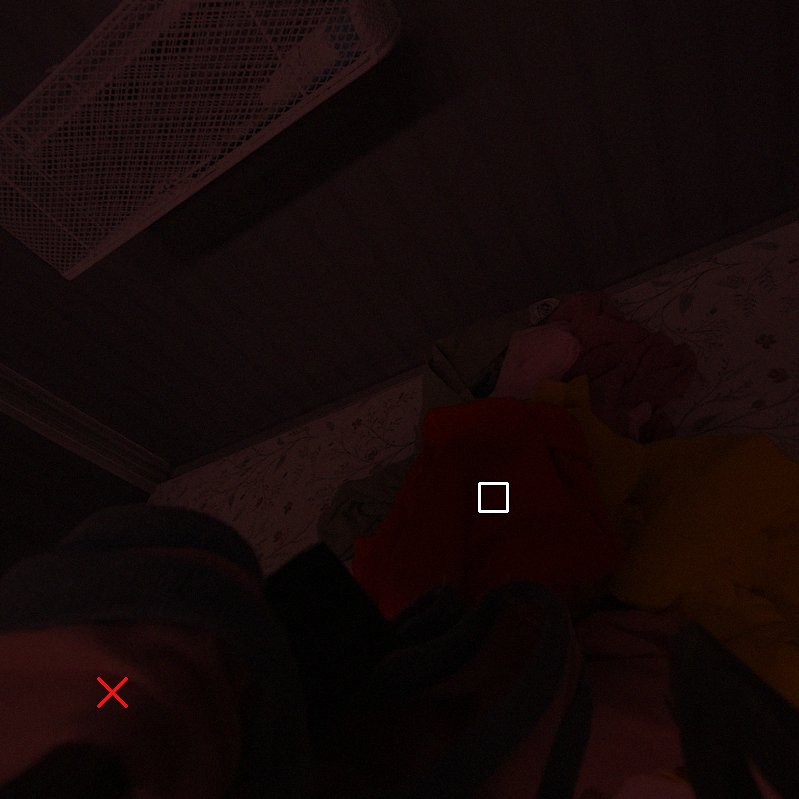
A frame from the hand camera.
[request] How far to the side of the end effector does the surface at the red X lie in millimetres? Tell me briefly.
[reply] 54 millimetres left, approximately.
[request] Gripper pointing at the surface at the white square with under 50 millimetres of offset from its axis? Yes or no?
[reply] no
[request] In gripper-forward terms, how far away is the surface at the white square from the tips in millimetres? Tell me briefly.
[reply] Looks like 180 millimetres.
